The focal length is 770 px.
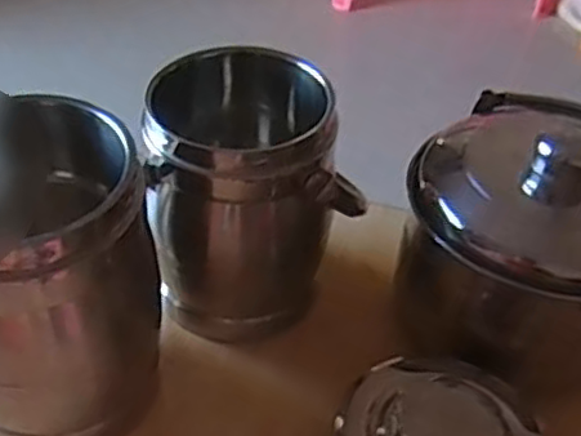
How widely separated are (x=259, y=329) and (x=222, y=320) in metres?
0.03

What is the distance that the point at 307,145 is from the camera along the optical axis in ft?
1.72

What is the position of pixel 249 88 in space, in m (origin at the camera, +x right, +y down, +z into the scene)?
(-0.031, -0.091, 0.557)

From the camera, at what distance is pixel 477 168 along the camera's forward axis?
0.56 meters

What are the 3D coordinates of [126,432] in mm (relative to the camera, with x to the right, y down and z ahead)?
(-117, 153, 533)

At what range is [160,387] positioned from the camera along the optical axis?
22.22 inches

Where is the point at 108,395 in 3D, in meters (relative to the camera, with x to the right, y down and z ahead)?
(-0.120, 0.117, 0.493)

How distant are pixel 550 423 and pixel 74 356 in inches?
13.39

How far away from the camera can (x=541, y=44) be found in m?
1.97

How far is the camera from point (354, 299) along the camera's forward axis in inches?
25.56

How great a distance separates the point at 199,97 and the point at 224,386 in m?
0.21

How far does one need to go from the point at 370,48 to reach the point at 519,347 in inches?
51.03

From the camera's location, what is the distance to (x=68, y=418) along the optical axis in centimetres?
48.2

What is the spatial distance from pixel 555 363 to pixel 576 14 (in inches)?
61.78

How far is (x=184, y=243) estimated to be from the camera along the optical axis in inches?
22.29

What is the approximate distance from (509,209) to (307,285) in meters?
0.16

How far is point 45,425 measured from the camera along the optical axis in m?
0.48

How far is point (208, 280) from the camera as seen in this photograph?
1.925ft
